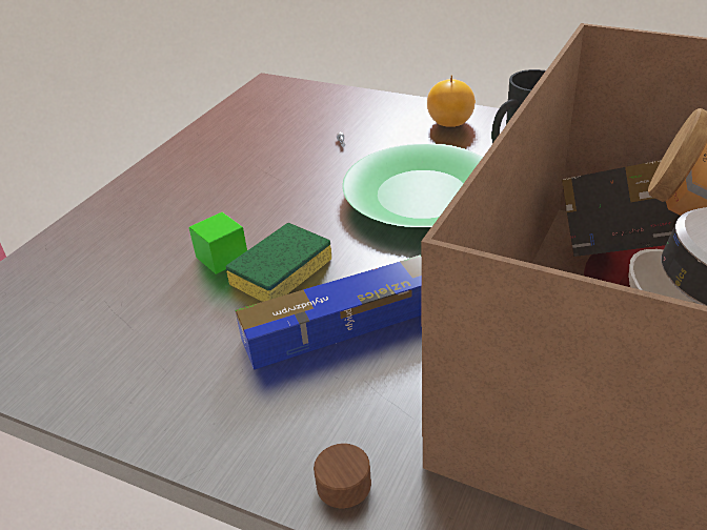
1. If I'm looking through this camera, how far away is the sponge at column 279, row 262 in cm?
Somewhere near 74.3 centimeters.
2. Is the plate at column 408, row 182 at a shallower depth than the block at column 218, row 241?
nope
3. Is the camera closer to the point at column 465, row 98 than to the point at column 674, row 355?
nope
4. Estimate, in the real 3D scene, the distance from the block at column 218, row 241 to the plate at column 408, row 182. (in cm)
It comes to 26.4 centimeters.
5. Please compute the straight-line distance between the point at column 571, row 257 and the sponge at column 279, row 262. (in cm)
My estimate is 31.0 centimeters.
